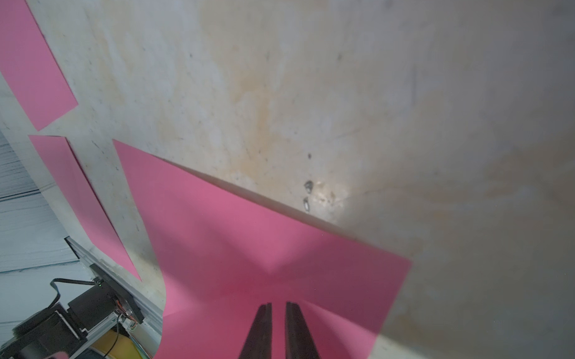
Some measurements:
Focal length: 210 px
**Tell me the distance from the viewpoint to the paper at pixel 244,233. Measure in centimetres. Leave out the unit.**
10.3

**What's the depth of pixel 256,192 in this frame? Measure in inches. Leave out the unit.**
3.5

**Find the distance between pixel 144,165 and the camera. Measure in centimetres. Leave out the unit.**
13.4

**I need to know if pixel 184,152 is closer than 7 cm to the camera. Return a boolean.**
False

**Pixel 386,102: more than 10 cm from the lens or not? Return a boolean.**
False

